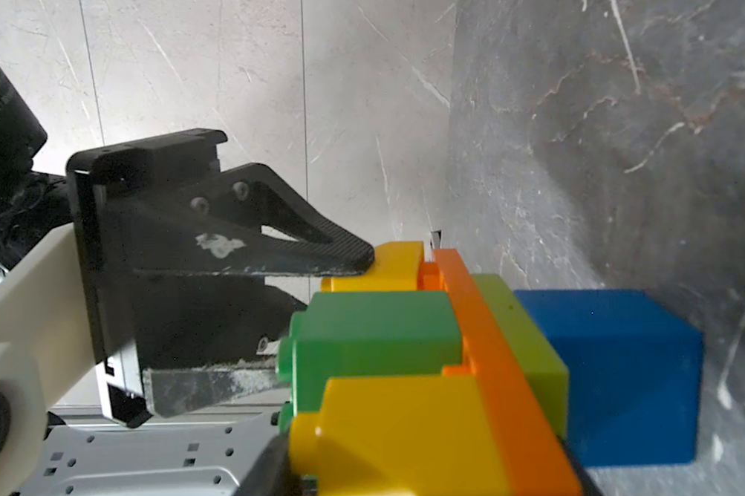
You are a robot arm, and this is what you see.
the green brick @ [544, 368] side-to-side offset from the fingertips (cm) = 2 to the right
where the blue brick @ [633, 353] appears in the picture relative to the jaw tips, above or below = above
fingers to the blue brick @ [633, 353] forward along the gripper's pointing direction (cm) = 3
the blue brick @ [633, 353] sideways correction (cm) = 5 to the right
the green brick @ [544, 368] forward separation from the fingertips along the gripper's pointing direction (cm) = 1
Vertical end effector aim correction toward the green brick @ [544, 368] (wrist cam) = up
